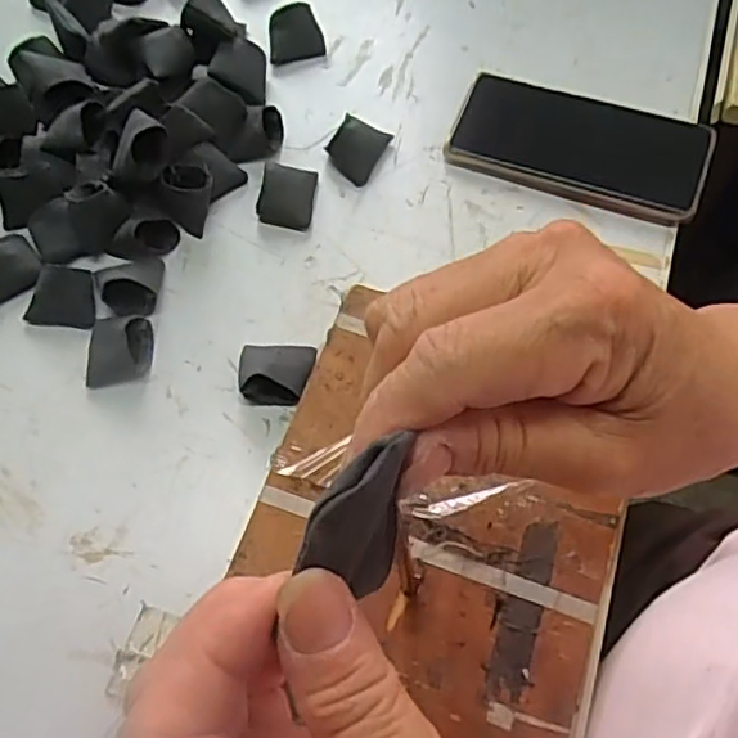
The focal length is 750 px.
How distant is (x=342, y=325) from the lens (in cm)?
43.8

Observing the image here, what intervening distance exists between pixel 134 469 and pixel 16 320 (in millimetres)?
128

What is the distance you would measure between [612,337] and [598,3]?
490mm

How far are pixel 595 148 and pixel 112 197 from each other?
33.0 centimetres

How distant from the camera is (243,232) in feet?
1.585

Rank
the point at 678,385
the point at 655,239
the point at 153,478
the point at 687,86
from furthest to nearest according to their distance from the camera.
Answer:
the point at 687,86 → the point at 655,239 → the point at 153,478 → the point at 678,385

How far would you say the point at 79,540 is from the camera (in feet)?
1.323

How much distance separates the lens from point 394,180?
49.4 cm

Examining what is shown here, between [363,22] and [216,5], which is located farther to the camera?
[363,22]

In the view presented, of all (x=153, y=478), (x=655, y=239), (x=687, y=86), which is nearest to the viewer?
(x=153, y=478)

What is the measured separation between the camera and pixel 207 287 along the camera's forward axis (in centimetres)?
46.5

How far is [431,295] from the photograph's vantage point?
0.582 ft

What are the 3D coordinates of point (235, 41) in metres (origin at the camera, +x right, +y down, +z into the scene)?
(-0.091, -0.225, 0.506)

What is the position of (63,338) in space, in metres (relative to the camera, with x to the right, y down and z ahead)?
(-0.187, -0.019, 0.456)

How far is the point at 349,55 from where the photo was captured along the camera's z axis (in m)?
0.542

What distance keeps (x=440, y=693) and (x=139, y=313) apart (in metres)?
0.273

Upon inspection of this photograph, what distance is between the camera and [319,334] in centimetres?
44.7

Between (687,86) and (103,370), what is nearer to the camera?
(103,370)

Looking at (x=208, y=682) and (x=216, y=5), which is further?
(x=216, y=5)

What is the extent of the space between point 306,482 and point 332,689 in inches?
10.08

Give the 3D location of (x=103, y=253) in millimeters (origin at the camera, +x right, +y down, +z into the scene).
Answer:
(-170, -74, 475)

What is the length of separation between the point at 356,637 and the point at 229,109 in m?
0.418

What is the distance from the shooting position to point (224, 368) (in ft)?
1.448
